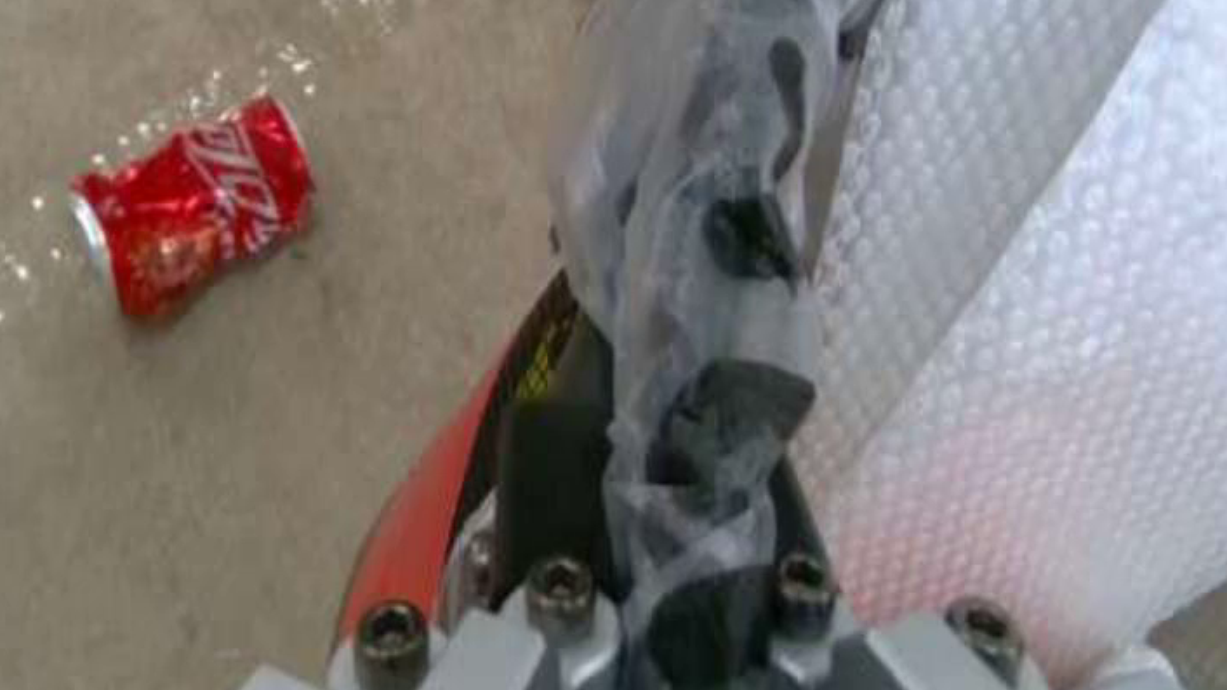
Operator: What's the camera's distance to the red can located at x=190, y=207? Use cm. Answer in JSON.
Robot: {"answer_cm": 47.0}
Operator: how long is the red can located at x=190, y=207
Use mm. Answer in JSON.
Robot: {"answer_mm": 120}
